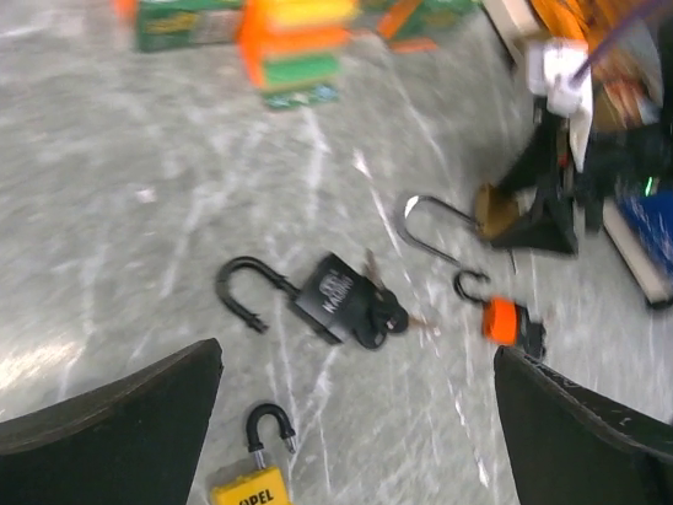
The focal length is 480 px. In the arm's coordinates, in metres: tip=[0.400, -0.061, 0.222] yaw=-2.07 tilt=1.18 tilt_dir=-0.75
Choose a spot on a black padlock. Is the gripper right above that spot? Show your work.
Black padlock: pixel (334, 301)
Spot straight below the gripper: (209, 382)
Offset right in the picture ≈ 0.078 m
Offset up in the picture ≈ 0.061 m
Picture right, in the arm's axes = (cos(yaw), sin(yaw)) = (cos(-2.07), sin(-2.07)) = (-0.479, -0.878)
Picture up, in the arm's axes = (-sin(yaw), cos(yaw)) = (0.878, -0.479)
Move = offset right × picture right + offset up × picture up = 0.078 × (-0.479, -0.878) + 0.061 × (0.878, -0.479) = (0.016, -0.098) m
Target = tip + move = (0.400, -0.061) + (0.016, -0.098) = (0.416, -0.159) m
Distance to move = √(0.016² + (-0.098)²) = 0.099 m
Lined up (within 0.02 m)? 0.099 ≥ 0.02, so no
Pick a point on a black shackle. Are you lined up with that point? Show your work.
Black shackle: pixel (238, 263)
Spot straight below the gripper: (209, 382)
Offset right in the picture ≈ 0.011 m
Offset up in the picture ≈ 0.082 m
Picture right, in the arm's axes = (cos(yaw), sin(yaw)) = (cos(-2.07), sin(-2.07)) = (-0.479, -0.878)
Picture up, in the arm's axes = (-sin(yaw), cos(yaw)) = (0.878, -0.479)
Move = offset right × picture right + offset up × picture up = 0.011 × (-0.479, -0.878) + 0.082 × (0.878, -0.479) = (0.067, -0.049) m
Target = tip + move = (0.400, -0.061) + (0.067, -0.049) = (0.467, -0.110) m
Distance to move = √(0.067² + (-0.049)²) = 0.083 m
Lined up (within 0.02 m)? 0.083 ≥ 0.02, so no
